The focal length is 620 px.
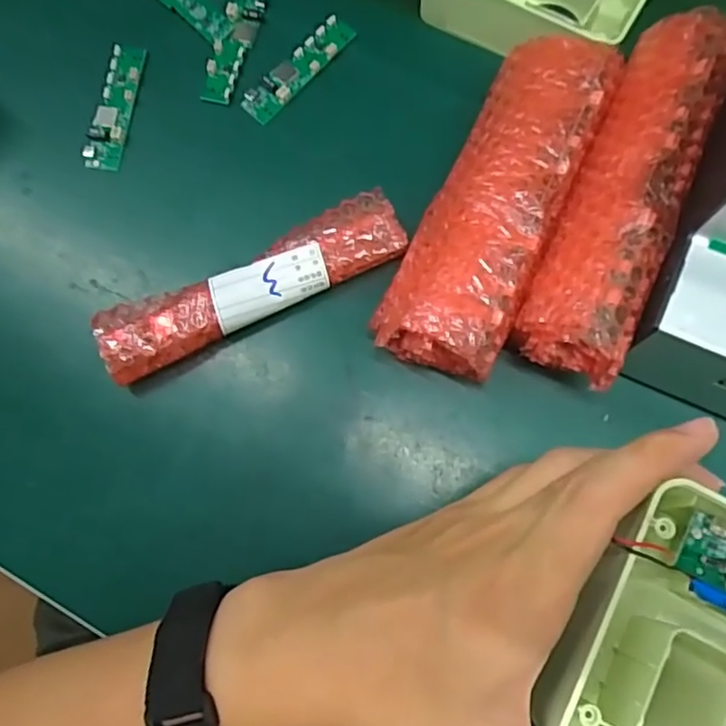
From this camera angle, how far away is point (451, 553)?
0.21m

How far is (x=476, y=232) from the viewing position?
1.110 feet

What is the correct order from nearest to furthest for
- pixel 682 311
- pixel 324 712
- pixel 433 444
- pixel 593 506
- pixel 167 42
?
pixel 593 506, pixel 324 712, pixel 682 311, pixel 433 444, pixel 167 42

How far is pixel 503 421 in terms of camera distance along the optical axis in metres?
0.38

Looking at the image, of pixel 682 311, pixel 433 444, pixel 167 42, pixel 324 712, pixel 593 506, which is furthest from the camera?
pixel 167 42

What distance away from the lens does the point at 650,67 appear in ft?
1.13

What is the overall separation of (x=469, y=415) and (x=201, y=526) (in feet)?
0.59

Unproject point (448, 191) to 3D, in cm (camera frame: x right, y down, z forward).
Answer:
(5.1, -10.1, 36.9)

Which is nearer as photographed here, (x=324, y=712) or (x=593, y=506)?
(x=593, y=506)

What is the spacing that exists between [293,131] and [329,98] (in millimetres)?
34

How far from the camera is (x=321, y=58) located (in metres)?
0.42

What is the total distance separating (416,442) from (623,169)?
189mm

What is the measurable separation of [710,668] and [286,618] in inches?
6.68

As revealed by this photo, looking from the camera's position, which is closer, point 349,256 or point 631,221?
point 631,221

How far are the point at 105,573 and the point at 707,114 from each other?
443mm

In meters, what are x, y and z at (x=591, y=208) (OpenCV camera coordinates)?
(0.121, -0.082, 0.331)

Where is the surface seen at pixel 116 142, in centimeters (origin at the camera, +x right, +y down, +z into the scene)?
(-16.6, -14.8, 41.7)

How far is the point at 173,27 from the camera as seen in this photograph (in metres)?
0.43

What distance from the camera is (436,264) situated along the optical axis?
34.0cm

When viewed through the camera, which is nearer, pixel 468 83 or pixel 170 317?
pixel 170 317

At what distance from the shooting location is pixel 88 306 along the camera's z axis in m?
0.40

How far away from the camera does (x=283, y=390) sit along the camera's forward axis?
1.271ft

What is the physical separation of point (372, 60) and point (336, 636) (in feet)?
1.23
